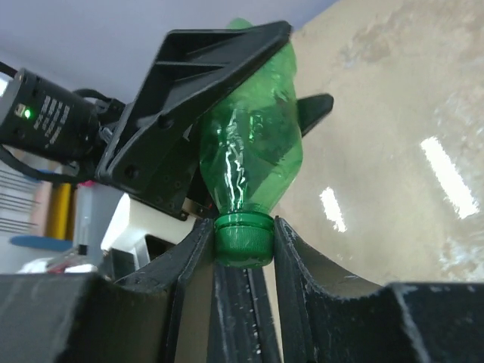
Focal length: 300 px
[request] From the green cap at (244, 234) to the green bottle at (251, 151): what is the 3D move in camera-relative left/right, up/down and forward/back? Answer in millimetres.
[reply] right: 3 mm / up: 39 mm / forward: 18 mm
[request] Considering the gripper fingers open to 39 mm, is the green bottle too wide to fit between them? (Y/N)
[reply] Y
